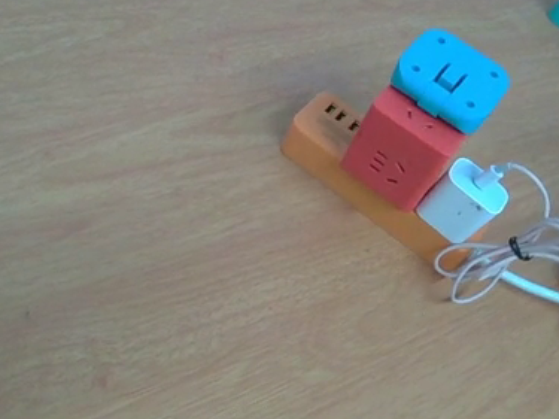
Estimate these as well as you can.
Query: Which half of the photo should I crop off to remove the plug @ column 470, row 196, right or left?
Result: right
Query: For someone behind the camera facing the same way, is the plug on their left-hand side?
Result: no
